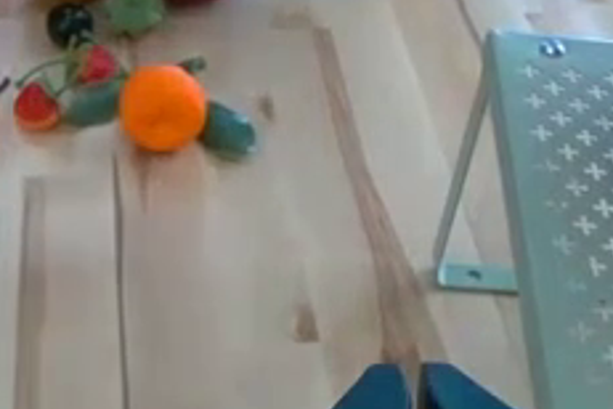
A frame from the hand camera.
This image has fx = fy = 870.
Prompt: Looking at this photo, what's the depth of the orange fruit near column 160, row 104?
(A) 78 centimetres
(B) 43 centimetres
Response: B

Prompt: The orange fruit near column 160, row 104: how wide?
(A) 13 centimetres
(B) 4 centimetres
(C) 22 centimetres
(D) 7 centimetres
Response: B

